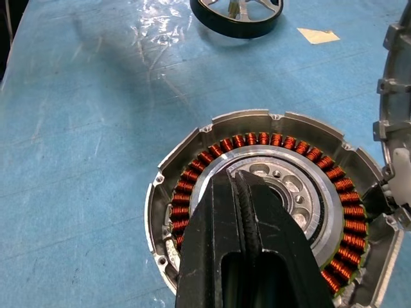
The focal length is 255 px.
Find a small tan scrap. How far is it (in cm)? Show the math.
Location: (318, 35)
Edge pixels: (303, 35), (339, 39)
Size in the image = sqrt((339 - 303)^2 + (39 - 35)^2) = 36 px
Actual size ≈ 3.0 cm
Distance from the camera = focal length * actual size / size in the image = 255 * 3.0 / 36 = 21.2 cm
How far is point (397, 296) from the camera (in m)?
0.110
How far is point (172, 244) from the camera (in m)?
0.105
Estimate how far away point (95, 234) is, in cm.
13.5
